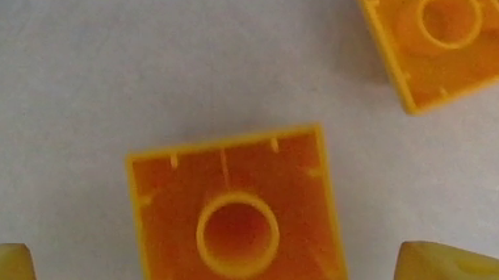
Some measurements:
the upturned square orange brick at (240, 235) distance from fingertips - 1.1 cm
